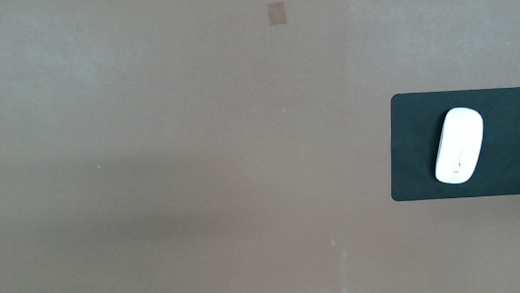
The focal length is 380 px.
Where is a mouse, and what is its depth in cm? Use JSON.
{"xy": [462, 132], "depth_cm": 54.3}
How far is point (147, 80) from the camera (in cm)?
54.6
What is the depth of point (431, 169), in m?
0.578
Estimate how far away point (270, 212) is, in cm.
59.2
